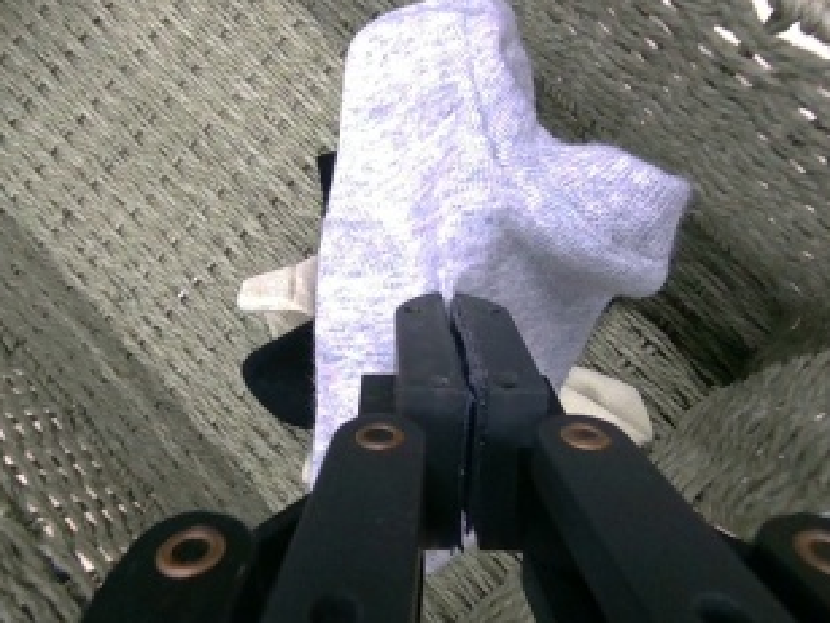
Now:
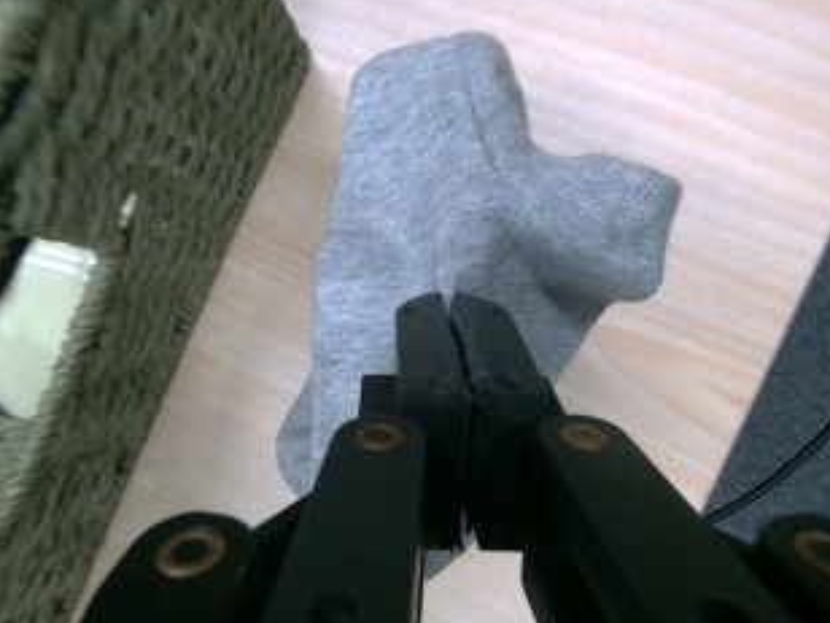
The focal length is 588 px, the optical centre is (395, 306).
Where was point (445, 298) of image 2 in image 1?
moved
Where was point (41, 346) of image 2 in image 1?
hidden
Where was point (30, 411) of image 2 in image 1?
hidden
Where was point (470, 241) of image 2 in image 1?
moved
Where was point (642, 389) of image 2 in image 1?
out of view
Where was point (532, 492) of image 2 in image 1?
on the gripper
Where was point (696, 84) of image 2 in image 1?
out of view
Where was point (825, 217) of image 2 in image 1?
out of view
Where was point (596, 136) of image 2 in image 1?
out of view
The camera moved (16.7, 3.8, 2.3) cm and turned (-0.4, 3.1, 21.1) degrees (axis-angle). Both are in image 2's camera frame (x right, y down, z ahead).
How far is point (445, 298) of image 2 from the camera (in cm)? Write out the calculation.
In image 1: it moved, so can't triangulate
Depth ≈ 12.6 cm
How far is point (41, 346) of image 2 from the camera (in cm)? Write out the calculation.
In image 1: hidden, so can't triangulate
Depth ≈ 20.1 cm
